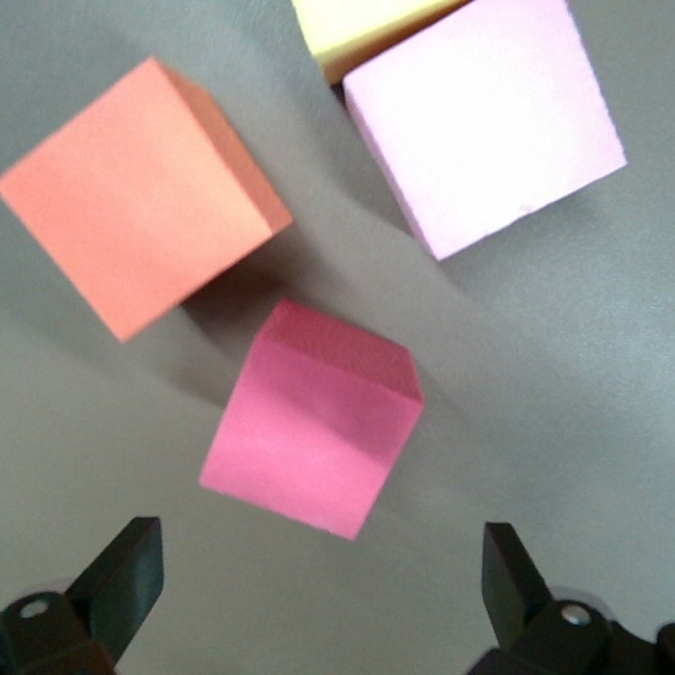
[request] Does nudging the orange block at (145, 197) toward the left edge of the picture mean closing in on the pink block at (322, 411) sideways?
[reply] no
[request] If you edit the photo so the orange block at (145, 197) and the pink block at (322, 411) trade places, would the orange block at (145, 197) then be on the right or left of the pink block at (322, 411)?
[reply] right
